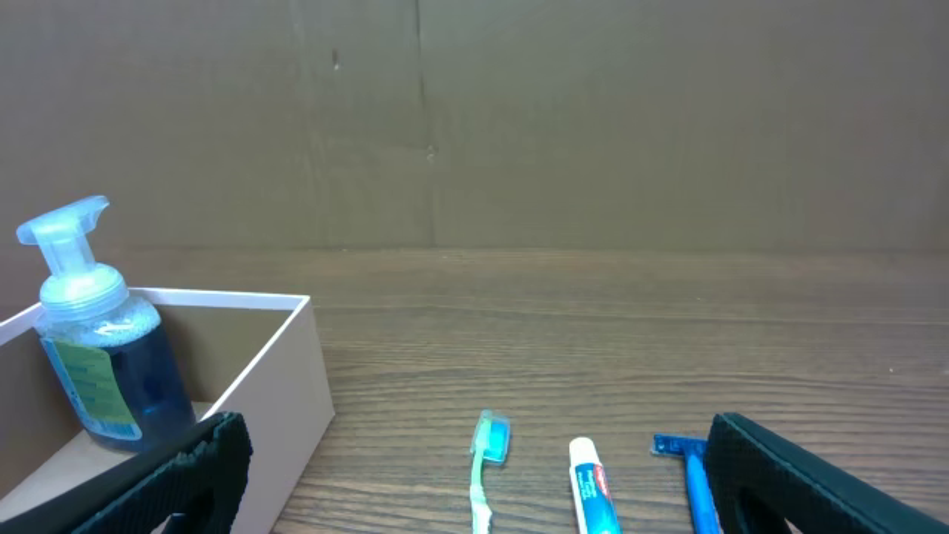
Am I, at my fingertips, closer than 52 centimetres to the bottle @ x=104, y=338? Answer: yes
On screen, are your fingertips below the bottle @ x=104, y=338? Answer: yes
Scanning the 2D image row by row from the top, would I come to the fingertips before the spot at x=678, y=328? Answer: no
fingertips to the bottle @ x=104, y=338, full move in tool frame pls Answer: 22.7 centimetres left, then 9.2 centimetres down, then 17.5 centimetres forward
